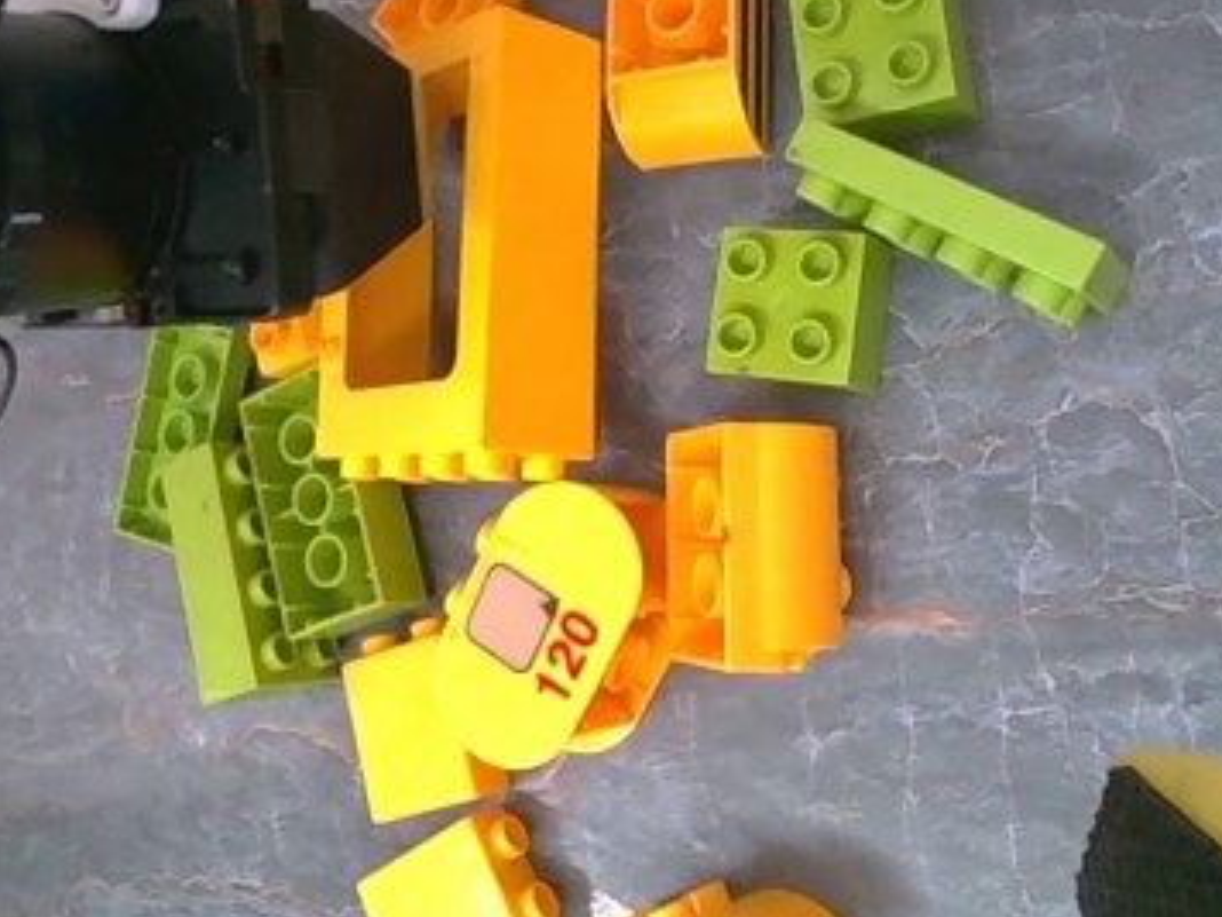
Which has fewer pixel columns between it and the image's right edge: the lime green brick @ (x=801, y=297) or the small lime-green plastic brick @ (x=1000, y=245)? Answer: the small lime-green plastic brick
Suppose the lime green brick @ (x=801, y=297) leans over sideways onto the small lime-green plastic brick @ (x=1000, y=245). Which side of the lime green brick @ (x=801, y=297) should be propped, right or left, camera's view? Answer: right
